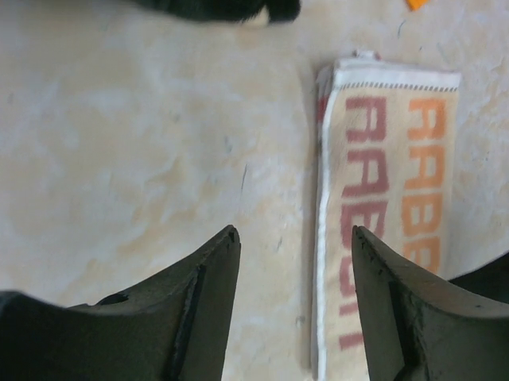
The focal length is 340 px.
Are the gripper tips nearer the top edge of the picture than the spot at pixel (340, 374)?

Yes.

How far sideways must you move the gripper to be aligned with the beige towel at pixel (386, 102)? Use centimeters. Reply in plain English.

Looks like 7.3 cm right.

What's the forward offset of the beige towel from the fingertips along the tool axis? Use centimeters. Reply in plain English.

Close to 15.1 cm.

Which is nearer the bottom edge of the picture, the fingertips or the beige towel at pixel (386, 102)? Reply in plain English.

The fingertips are nearer the bottom of the picture than the beige towel at pixel (386, 102).

